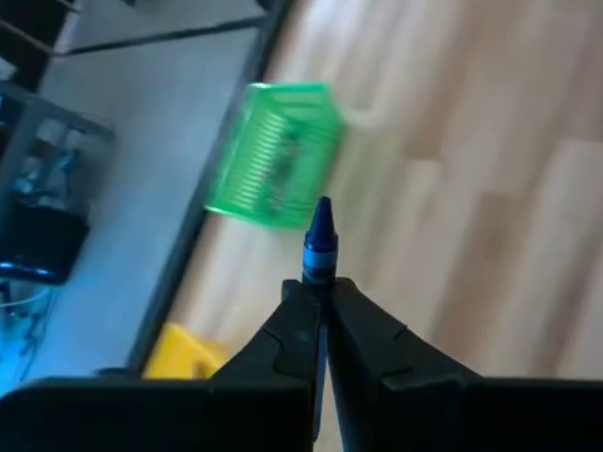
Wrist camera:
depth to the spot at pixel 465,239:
32.9 centimeters
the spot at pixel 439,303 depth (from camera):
32.7 centimeters
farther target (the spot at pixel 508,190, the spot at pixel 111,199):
The spot at pixel 111,199
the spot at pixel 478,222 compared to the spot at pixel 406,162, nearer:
The spot at pixel 478,222
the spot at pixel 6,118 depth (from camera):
263.1 centimeters
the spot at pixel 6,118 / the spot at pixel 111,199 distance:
88.3 centimeters
